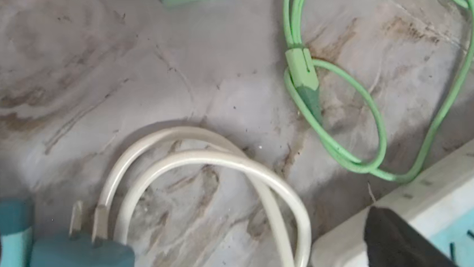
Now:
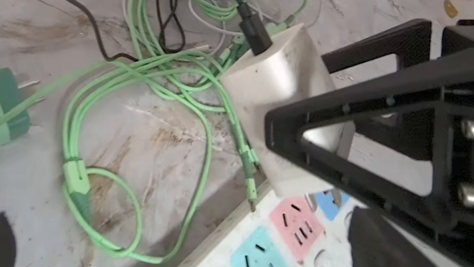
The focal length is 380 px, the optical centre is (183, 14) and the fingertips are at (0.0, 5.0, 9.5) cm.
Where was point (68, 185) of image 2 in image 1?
[294, 74]
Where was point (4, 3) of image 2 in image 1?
out of view
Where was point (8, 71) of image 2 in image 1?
out of view
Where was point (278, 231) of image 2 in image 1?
out of view
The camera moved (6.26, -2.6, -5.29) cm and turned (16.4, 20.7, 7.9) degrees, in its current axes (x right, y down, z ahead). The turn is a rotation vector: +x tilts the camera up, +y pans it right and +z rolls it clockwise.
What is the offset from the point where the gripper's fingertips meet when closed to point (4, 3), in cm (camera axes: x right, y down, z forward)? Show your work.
Same point in image 1: out of view, so can't triangulate
Depth by eye ≈ 31.0 cm
Right of the camera = (x - centre x) · depth / focal length = (4 - 183) · 31.0 / 380 = -14.6 cm
Down from the camera = (y - centre y) · depth / focal length = (3 - 14) · 31.0 / 380 = -0.9 cm
Offset = (right, down, depth) - fingertips = (-14.6, -0.9, 31.0) - (0.0, 5.0, 9.5) = (-14.6, -5.9, 21.5) cm
Is that point where the fingertips would close? no
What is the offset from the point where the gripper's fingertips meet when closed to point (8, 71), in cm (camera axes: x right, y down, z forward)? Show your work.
Same point in image 1: out of view, so can't triangulate
Depth by eye ≈ 25.8 cm
Right of the camera ≈ -11.9 cm
Down from the camera ≈ 3.6 cm
Offset = (right, down, depth) - fingertips = (-11.9, 3.6, 25.8) - (0.0, 5.0, 9.5) = (-11.9, -1.4, 16.3) cm
Is that point where the fingertips would close? no
